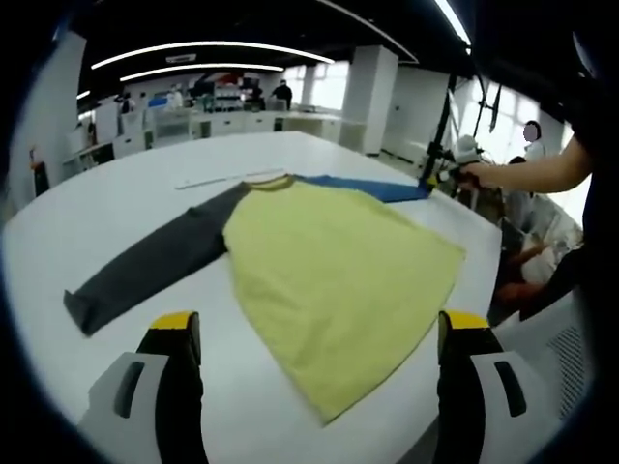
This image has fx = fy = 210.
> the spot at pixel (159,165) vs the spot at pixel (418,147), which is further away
the spot at pixel (418,147)
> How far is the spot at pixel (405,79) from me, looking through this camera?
3.67 metres
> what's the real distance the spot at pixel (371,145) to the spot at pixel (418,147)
2.44 metres
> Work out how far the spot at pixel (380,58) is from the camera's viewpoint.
3.02 metres
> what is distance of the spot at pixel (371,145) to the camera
4.19 metres
